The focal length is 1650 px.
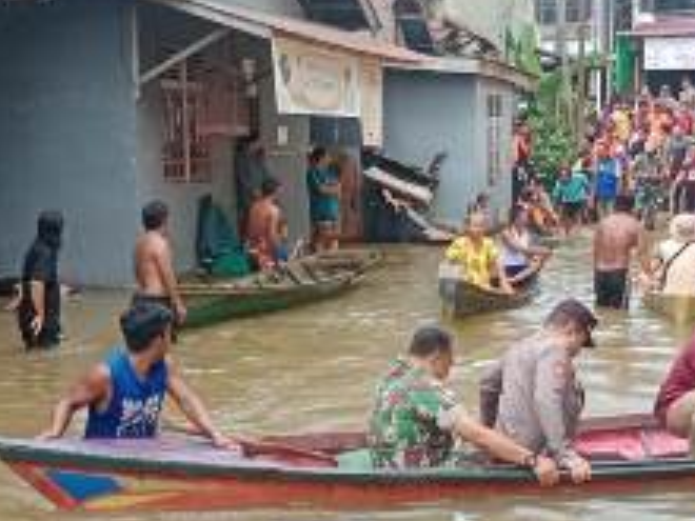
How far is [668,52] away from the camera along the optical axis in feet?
153

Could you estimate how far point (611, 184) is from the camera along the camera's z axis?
99.3 feet

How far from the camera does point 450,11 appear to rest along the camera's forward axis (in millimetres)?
37939

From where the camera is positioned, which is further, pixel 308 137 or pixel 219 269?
pixel 308 137

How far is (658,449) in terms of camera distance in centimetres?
939

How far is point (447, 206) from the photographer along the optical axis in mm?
27383

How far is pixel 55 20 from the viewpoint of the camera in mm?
19027

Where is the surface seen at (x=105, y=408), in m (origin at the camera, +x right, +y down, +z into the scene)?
(-1.22, 0.75, 8.35)

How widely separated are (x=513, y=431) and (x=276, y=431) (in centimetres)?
306

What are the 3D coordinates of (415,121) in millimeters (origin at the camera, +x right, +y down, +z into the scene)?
(1134, -2298, 27360)

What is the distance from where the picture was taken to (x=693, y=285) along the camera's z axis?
1606 centimetres

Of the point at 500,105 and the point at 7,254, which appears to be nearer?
the point at 7,254

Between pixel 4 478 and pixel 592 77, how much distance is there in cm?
3447

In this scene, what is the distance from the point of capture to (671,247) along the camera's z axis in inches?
644

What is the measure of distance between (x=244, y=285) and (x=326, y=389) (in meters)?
3.95

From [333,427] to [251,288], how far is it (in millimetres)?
5235

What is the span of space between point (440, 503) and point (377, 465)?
1.26ft

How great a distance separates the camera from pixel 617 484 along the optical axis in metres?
8.55

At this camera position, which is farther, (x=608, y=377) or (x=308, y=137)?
(x=308, y=137)

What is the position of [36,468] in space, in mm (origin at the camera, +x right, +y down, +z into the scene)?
(-1475, 993, 7881)

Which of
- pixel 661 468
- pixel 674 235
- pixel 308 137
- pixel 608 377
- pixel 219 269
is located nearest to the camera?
pixel 661 468

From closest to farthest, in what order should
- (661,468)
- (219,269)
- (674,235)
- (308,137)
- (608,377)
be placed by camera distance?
(661,468) < (608,377) < (674,235) < (219,269) < (308,137)

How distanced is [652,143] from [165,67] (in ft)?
60.2
